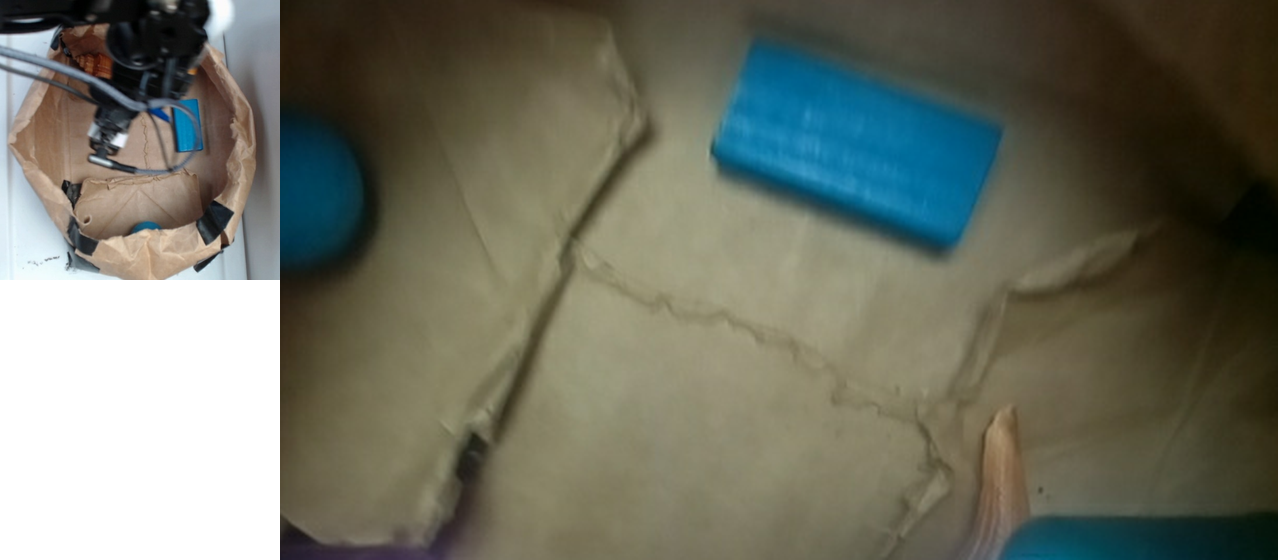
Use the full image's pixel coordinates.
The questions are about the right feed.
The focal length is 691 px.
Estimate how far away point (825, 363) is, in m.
0.173
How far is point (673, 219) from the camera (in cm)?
17.6
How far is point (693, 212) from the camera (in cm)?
17.6
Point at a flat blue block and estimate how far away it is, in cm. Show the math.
Pixel: (855, 138)
Edges: (731, 97), (982, 193)
Span in pixels = √((982 − 731)² + (193 − 97)²) = 269 px
True span ≈ 6.3 cm
Depth = focal length × true span / span in pixels = 691 × 6.3 / 269 = 16.2 cm
